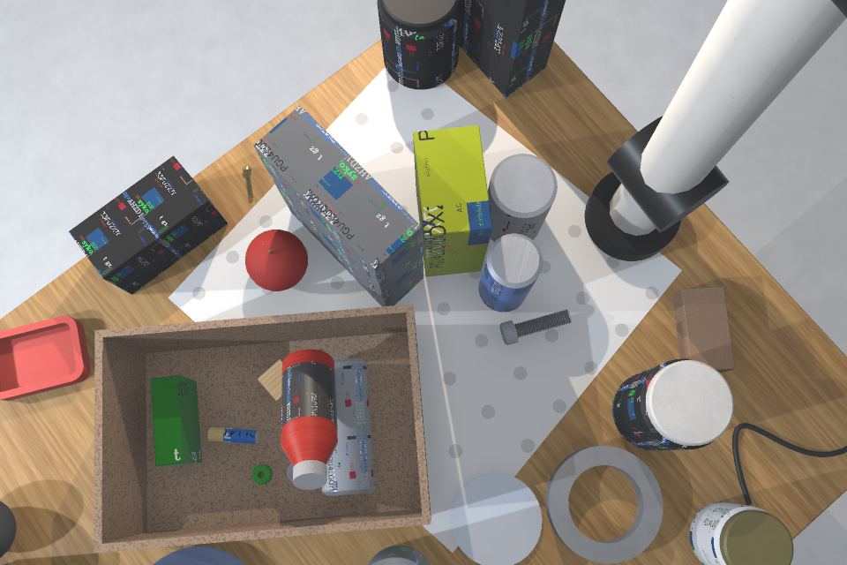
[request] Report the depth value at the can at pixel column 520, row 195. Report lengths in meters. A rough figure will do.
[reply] 0.78 m.
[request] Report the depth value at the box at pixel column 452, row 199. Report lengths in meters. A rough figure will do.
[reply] 0.73 m.
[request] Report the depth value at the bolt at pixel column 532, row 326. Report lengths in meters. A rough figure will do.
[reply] 0.85 m.
